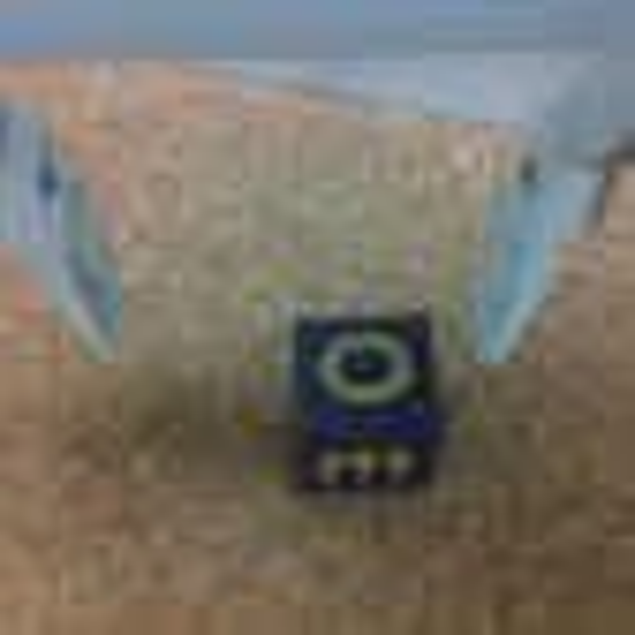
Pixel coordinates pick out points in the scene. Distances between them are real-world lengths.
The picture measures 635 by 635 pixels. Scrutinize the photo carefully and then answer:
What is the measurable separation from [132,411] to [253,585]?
0.06 metres

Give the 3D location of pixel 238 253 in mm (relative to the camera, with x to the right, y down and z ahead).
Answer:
(-28, -21, 256)

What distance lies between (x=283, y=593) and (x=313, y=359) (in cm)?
5.7

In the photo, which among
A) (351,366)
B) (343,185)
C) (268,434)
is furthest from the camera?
(343,185)

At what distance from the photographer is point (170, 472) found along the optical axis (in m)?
0.21

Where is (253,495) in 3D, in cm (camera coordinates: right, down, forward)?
(-1.9, 4.6, 20.7)

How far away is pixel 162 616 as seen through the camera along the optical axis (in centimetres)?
18.9

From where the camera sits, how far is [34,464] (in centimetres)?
21.2

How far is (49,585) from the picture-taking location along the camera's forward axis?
0.632ft

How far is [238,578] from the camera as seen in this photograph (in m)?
0.19

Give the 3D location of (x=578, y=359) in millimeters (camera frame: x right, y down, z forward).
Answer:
(74, 12, 235)

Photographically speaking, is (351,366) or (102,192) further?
(102,192)

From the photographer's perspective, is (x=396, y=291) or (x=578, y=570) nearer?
(x=578, y=570)

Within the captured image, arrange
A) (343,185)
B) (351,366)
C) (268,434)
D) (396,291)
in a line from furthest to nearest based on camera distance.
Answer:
(343,185), (396,291), (268,434), (351,366)

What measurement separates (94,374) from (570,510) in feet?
0.44

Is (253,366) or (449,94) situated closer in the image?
(253,366)

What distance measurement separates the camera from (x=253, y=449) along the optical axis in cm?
21.5

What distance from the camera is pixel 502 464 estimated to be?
0.21m

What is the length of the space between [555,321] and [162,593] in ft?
0.45

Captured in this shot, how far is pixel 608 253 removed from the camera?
0.26 meters

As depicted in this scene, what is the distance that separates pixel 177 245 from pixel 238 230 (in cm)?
2.0

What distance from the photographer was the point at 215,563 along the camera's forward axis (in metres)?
0.20

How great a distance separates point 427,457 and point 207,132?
0.16 m
